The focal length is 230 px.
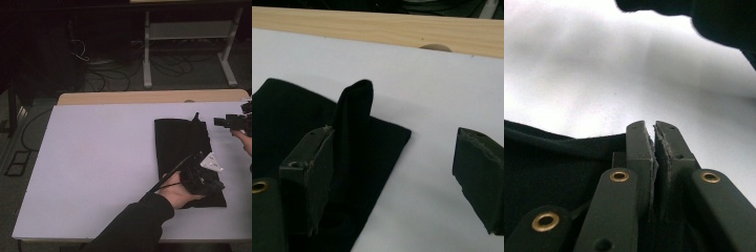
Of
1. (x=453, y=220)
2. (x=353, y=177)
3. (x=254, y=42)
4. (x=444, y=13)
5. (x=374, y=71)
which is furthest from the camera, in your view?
(x=444, y=13)

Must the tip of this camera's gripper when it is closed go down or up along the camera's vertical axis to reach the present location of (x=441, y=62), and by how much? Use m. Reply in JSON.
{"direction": "up", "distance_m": 0.072}

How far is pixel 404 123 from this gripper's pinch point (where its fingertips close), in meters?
0.094

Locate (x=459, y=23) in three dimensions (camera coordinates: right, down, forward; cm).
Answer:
(10.7, -13.5, 30.3)

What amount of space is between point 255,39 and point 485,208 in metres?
0.410

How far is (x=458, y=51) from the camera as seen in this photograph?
0.896 feet

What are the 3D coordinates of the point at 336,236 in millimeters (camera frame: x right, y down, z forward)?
(-27, 73, 149)

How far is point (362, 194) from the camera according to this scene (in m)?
0.171

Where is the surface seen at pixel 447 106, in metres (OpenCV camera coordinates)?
(0.062, -0.017, 0.204)

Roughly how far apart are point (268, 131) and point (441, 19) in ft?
0.876

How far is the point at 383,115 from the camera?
0.215 meters

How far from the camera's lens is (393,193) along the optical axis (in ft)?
0.558

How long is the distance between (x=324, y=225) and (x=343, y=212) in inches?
0.64

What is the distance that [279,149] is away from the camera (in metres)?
0.210

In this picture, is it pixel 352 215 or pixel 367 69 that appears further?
pixel 367 69

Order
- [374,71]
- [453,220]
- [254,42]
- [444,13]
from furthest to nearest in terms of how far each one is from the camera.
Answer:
[444,13]
[254,42]
[374,71]
[453,220]

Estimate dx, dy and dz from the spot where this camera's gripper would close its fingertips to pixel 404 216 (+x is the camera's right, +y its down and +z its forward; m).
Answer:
(0.013, 0.057, 0.046)

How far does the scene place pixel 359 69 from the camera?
0.261 metres

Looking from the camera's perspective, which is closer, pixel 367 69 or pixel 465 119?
pixel 465 119

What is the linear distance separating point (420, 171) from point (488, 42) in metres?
0.191

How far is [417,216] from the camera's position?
0.157 m

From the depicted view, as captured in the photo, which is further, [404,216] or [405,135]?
[405,135]

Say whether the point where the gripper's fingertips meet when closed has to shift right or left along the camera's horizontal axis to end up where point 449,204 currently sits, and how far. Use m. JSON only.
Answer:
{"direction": "right", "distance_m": 0.043}

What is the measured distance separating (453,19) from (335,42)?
164 millimetres

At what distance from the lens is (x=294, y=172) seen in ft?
0.218

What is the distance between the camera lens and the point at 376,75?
24.9 centimetres

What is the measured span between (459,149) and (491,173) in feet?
0.086
